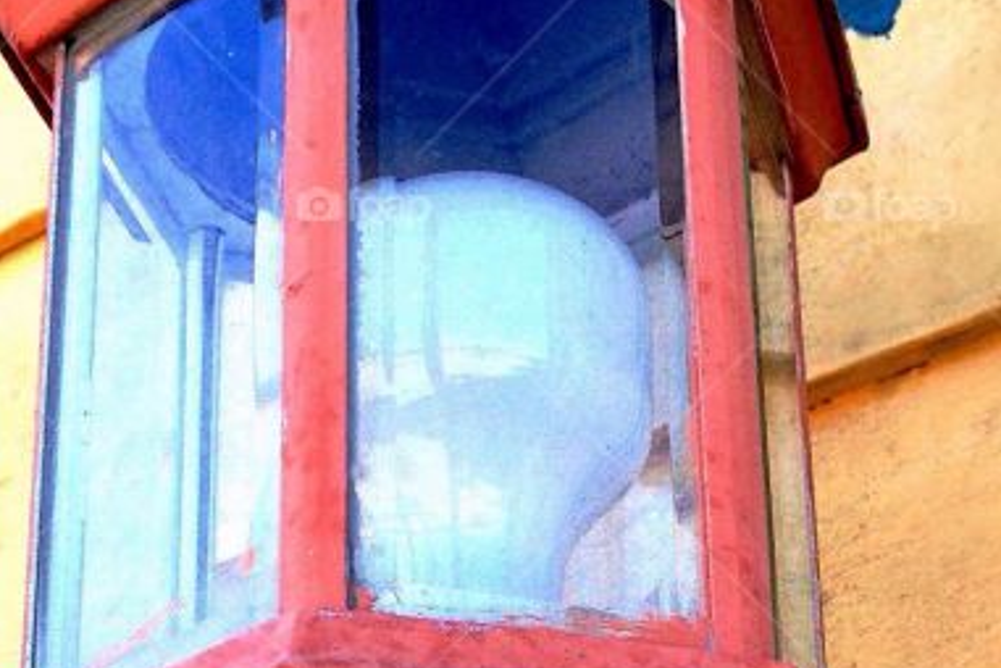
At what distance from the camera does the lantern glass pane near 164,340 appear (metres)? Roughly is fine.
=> 0.80 metres or so.
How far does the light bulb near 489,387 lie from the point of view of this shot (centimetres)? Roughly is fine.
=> About 75 centimetres from the camera.
